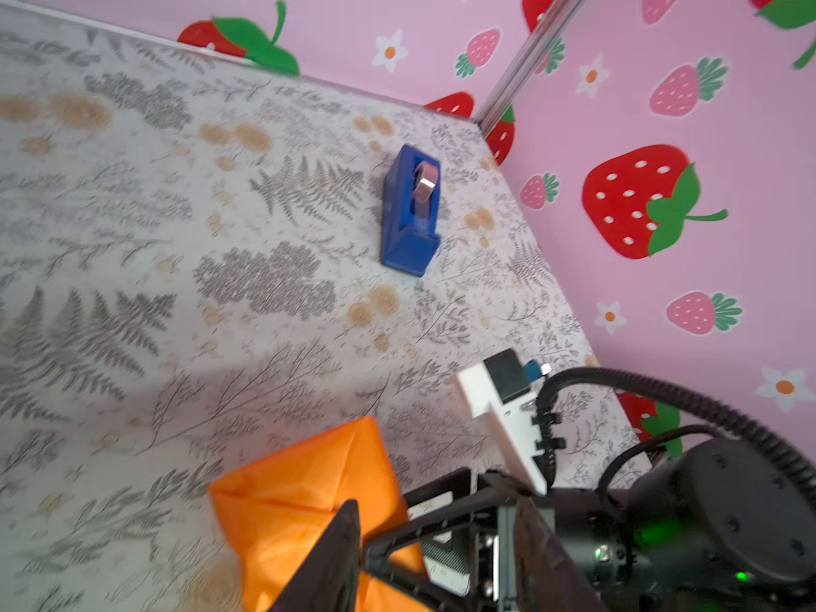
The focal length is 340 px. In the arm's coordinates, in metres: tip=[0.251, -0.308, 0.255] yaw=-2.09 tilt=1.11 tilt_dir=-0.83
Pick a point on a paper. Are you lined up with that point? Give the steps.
Paper: at (292, 492)
Going straight down, the gripper lands at: (281, 531)
Error right in the picture ≈ -0.020 m (measured parallel to the ground, though from here the point appears right of the landing spot)
Error up in the picture ≈ 0.014 m
Picture right, in the arm's axes = (cos(yaw), sin(yaw)) = (cos(-2.09), sin(-2.09)) = (-0.496, -0.868)
Picture up, in the arm's axes = (-sin(yaw), cos(yaw)) = (0.868, -0.496)
Move = error right × picture right + error up × picture up = -0.020 × (-0.496, -0.868) + 0.014 × (0.868, -0.496) = (0.022, 0.010) m
Goal = tip + move = (0.251, -0.308) + (0.022, 0.010) = (0.273, -0.298) m
Length of the move = √(0.022² + 0.010²) = 0.024 m
Lined up (within 0.02 m)? 0.024 ≥ 0.02, so no
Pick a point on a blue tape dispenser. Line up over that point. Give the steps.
Blue tape dispenser: at (411, 213)
Going straight down, the gripper lands at: (281, 531)
Error right in the picture ≈ 0.067 m
Error up in the picture ≈ 0.311 m
Picture right, in the arm's axes = (cos(yaw), sin(yaw)) = (cos(-2.09), sin(-2.09)) = (-0.496, -0.868)
Picture up, in the arm's axes = (-sin(yaw), cos(yaw)) = (0.868, -0.496)
Move = error right × picture right + error up × picture up = 0.067 × (-0.496, -0.868) + 0.311 × (0.868, -0.496) = (0.237, -0.212) m
Goal = tip + move = (0.251, -0.308) + (0.237, -0.212) = (0.488, -0.520) m
Length of the move = √(0.237² + (-0.212)²) = 0.318 m
Lined up before moving (within 0.02 m)? 0.318 ≥ 0.02, so no
